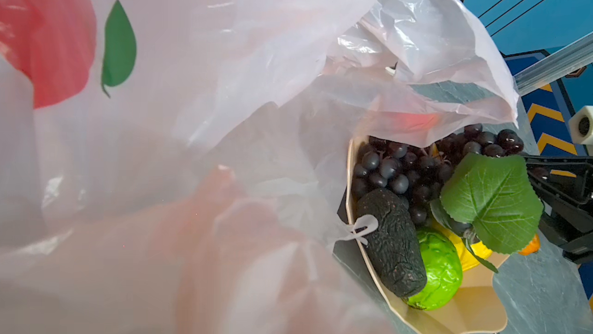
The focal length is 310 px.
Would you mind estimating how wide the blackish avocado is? The blackish avocado is roughly 4.6 centimetres across.
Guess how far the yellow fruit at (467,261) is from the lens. The yellow fruit at (467,261) lies at roughly 32.2 centimetres from the camera.
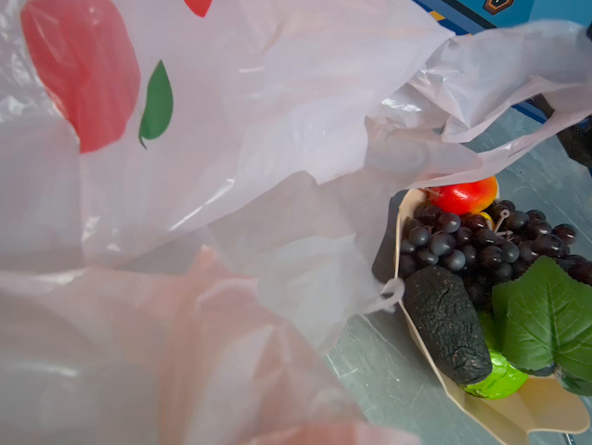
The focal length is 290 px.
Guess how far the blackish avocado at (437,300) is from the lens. The blackish avocado at (437,300) lies at roughly 23.9 centimetres from the camera.
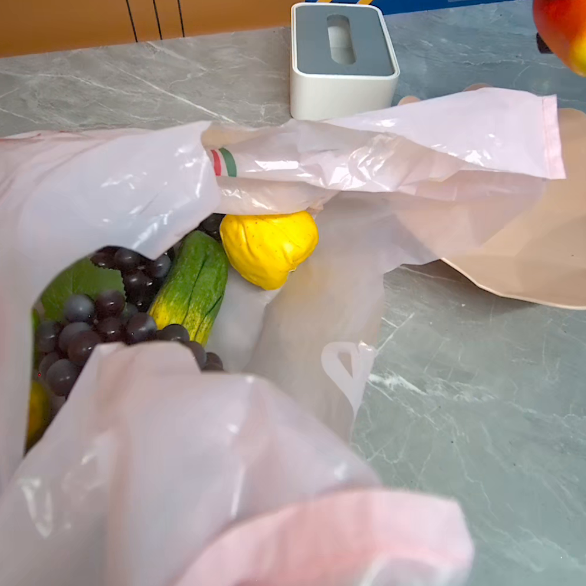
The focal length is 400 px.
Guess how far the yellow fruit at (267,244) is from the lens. The yellow fruit at (267,244) lies at roughly 28.4 centimetres from the camera.
